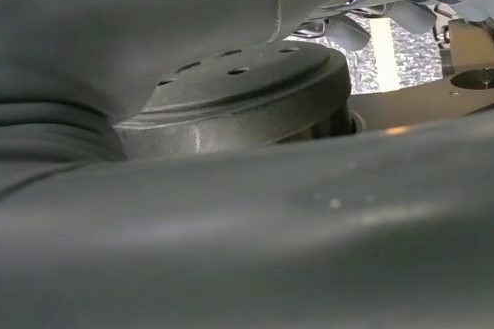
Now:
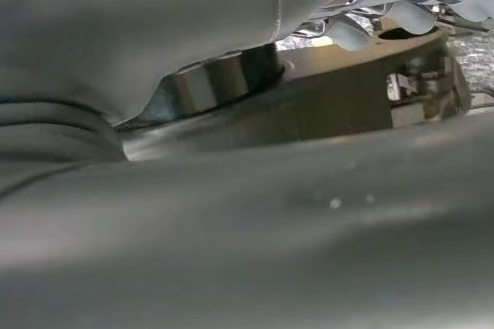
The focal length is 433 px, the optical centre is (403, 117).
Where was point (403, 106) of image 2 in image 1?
hidden
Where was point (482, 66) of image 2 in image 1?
out of view
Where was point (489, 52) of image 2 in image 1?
out of view
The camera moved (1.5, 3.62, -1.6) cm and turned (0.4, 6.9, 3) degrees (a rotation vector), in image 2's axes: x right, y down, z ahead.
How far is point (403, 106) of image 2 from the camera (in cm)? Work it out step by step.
Same point in image 1: hidden, so can't triangulate
Depth by eye ≈ 27.7 cm
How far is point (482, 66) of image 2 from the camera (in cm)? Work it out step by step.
Same point in image 1: out of view, so can't triangulate
Depth by eye ≈ 68.6 cm
